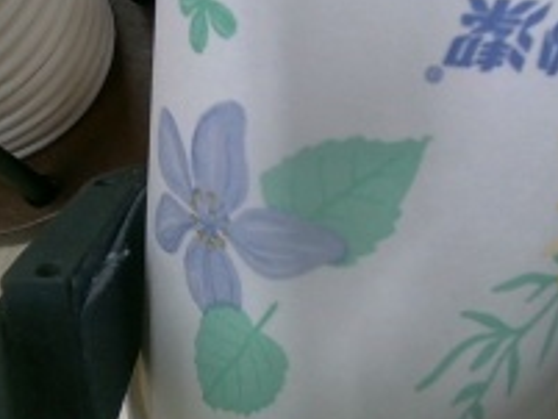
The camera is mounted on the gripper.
**Question:** So which is further, the smooth flowered paper cup at [367, 151] or the spot at [54, 56]?
**Answer:** the spot at [54, 56]

**Question:** So which is further, the spot at [248, 242] or the spot at [98, 203]?
**Answer:** the spot at [98, 203]

**Question:** So which is further, the spot at [365, 226] or the spot at [126, 289]?
**Answer:** the spot at [126, 289]

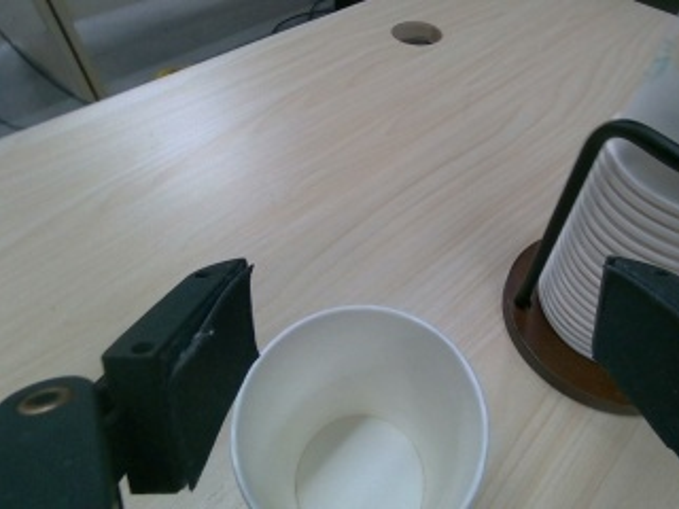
**Question:** So which is further, the single white paper cup at [359, 418] or the spot at [641, 266]?
**Answer:** the single white paper cup at [359, 418]

**Question:** So which is further, the spot at [523, 238] or the spot at [202, 306]?
**Answer:** the spot at [523, 238]

**Question:** So which is further, the spot at [438, 323] or the spot at [181, 429]?
**Answer:** the spot at [438, 323]

